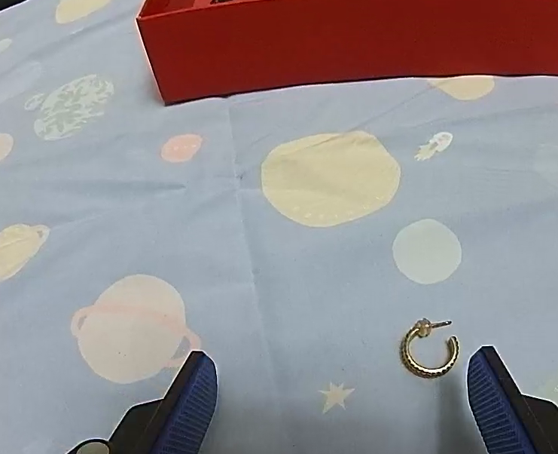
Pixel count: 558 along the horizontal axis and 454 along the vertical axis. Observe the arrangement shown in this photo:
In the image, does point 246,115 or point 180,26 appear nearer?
point 180,26

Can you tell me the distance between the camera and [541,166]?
172 millimetres

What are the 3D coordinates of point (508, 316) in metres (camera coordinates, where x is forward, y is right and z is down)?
(0.136, 0.074, 0.029)

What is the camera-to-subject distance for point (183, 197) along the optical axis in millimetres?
185

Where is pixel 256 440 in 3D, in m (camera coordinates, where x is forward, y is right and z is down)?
(0.125, -0.008, 0.061)

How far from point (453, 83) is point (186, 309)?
0.160m

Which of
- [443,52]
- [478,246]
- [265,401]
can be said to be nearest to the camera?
[265,401]

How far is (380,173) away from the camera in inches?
7.03

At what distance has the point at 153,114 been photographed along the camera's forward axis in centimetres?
22.1

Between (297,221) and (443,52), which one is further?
(443,52)

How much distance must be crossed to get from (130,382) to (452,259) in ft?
0.380

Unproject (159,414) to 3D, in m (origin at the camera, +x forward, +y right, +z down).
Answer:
(0.093, -0.027, 0.040)

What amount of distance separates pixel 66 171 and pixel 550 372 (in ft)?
0.709

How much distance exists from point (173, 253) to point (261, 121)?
7.4 centimetres

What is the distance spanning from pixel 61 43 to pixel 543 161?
1.015ft

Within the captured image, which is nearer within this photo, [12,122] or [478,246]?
[478,246]

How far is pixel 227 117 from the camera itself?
21.1 centimetres

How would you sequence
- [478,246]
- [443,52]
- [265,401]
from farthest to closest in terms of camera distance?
[443,52]
[478,246]
[265,401]

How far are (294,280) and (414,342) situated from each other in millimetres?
45

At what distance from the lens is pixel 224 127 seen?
207mm

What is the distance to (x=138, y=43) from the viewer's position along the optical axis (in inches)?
10.55

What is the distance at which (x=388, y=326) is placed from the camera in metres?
0.141

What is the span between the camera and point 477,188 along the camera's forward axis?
169mm
